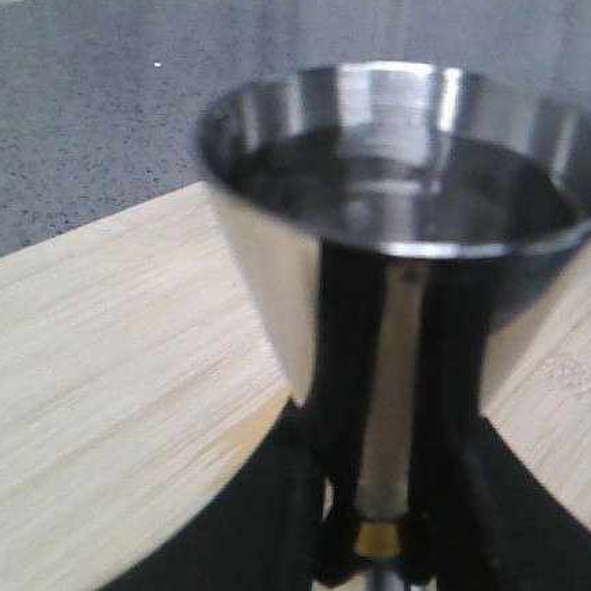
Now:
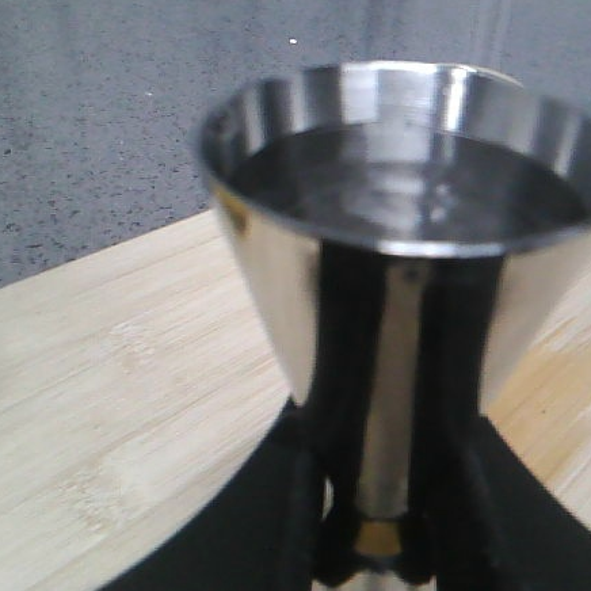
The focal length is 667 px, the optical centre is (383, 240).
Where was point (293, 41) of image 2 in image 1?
[162, 63]
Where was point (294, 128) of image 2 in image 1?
moved
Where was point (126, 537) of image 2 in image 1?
out of view
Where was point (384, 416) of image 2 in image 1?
on the gripper
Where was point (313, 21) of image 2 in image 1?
[188, 41]
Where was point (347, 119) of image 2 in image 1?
moved
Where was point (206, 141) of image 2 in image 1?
on the gripper
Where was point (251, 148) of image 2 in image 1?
moved
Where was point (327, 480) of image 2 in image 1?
on the gripper
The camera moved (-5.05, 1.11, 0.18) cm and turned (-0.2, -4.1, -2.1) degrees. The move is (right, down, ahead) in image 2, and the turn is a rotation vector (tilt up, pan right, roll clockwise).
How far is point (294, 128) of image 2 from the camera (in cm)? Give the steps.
In image 1: it moved, so can't triangulate
Depth ≈ 9.0 cm
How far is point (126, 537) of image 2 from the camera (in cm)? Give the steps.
In image 1: out of view, so can't triangulate
Depth ≈ 15.2 cm
